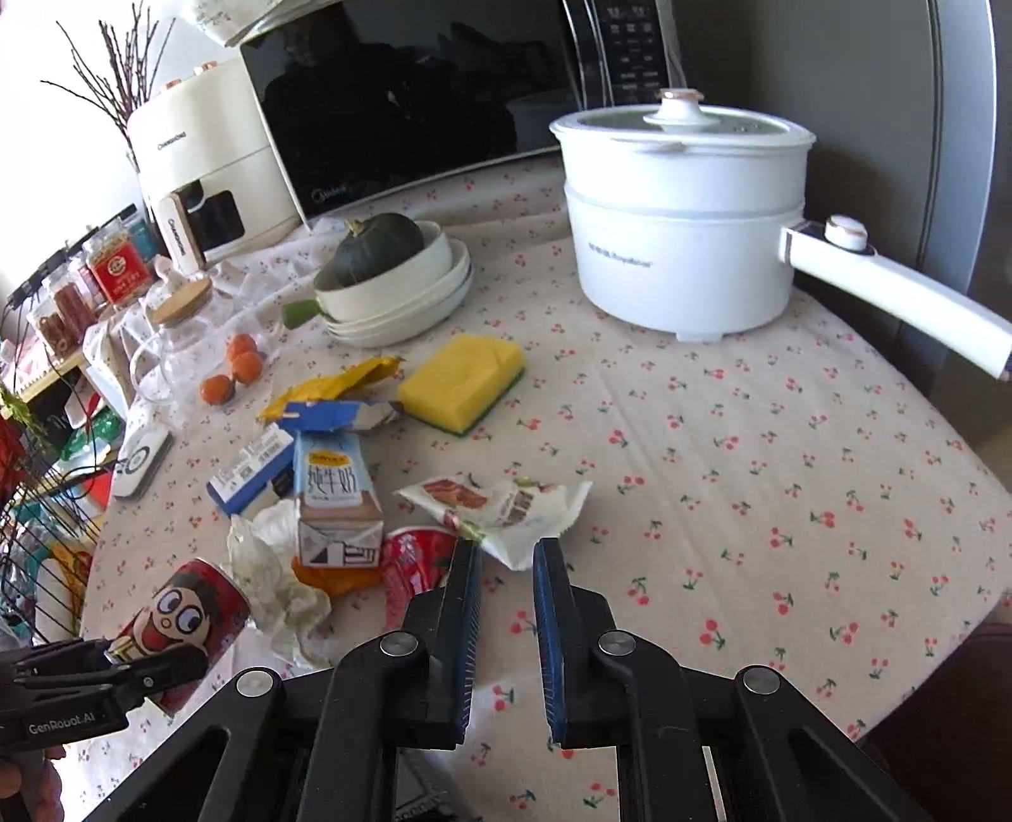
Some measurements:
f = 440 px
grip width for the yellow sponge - 90mm.
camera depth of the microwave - 387mm.
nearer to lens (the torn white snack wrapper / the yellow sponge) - The torn white snack wrapper.
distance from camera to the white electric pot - 263mm.
